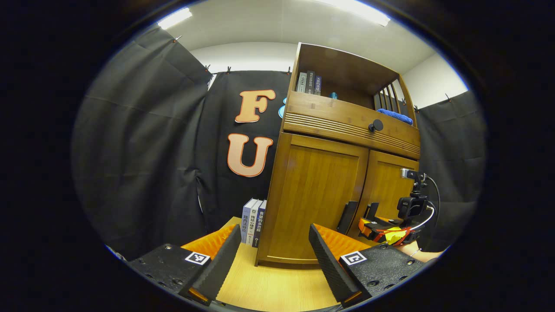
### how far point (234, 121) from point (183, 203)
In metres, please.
0.761 m.

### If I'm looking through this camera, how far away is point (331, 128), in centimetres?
36.7 cm.

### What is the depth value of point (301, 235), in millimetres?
369 mm.

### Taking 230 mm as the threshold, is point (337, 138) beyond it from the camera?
Yes.

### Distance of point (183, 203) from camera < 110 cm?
Yes.

